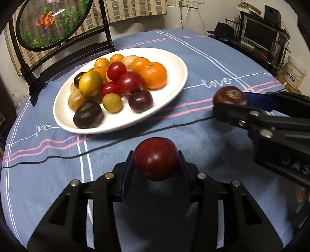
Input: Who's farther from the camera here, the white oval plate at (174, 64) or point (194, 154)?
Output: white oval plate at (174, 64)
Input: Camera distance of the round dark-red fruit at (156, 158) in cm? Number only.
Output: 9.2
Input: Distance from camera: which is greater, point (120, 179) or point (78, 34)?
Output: point (78, 34)
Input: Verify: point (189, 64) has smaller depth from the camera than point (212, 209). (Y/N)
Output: N
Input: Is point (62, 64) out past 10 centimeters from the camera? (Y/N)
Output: Y
